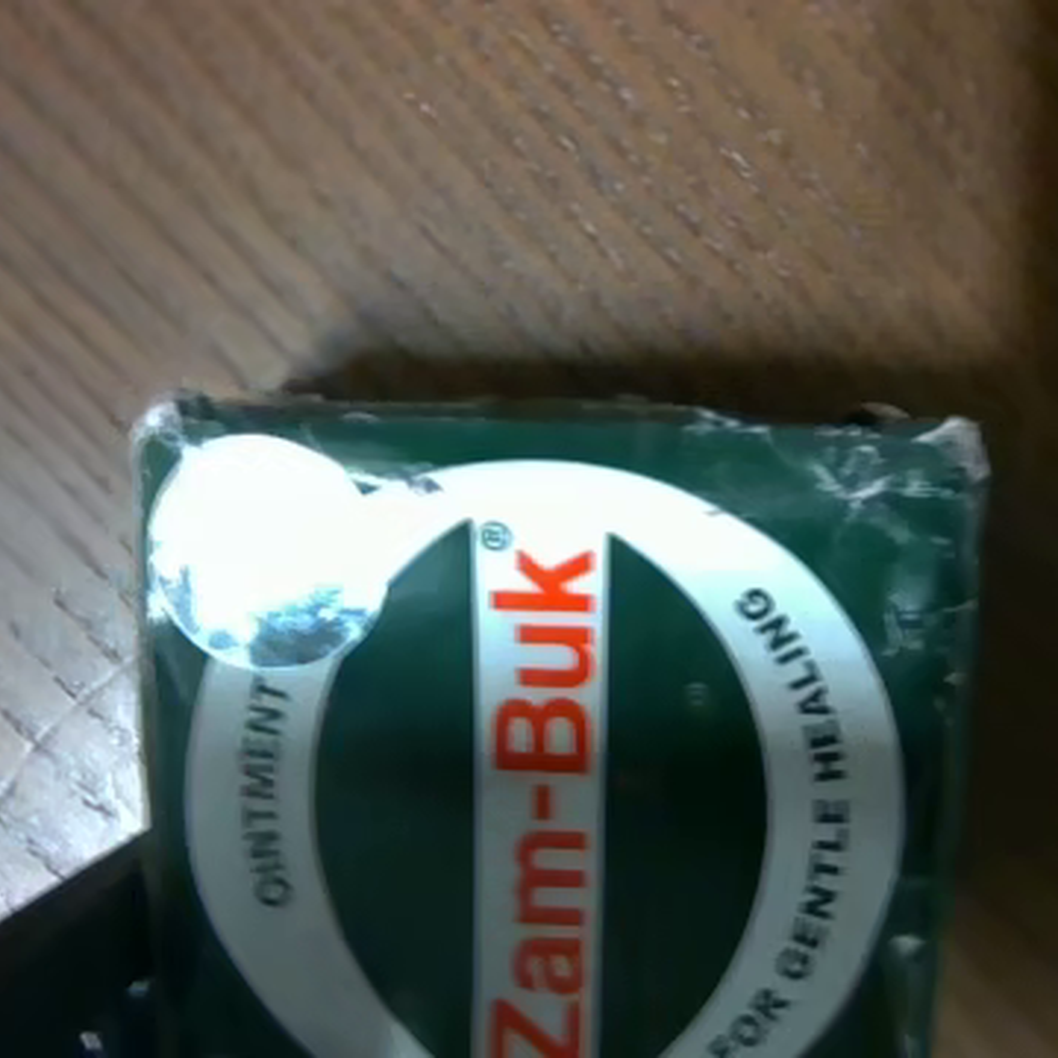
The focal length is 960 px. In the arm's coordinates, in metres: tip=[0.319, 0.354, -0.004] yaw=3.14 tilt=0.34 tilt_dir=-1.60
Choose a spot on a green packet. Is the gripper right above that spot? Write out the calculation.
Green packet: at (559, 642)
Spot straight below the gripper: (662, 875)
Gap right in the image ≈ -0.007 m
Gap up in the image ≈ 0.028 m
Image right, in the arm's axes = (cos(yaw), sin(yaw)) = (cos(3.14), sin(3.14)) = (-1.000, 0.002)
Image up, in the arm's axes = (-sin(yaw), cos(yaw)) = (-0.002, -1.000)
Move = gap right × image right + gap up × image up = -0.007 × (-1.000, 0.002) + 0.028 × (-0.002, -1.000) = (0.007, -0.028) m
Target = tip + move = (0.319, 0.354) + (0.007, -0.028) = (0.326, 0.326) m
Distance to move = √(0.007² + (-0.028)²) = 0.029 m
Lined up (within 0.02 m)? 0.029 ≥ 0.02, so no
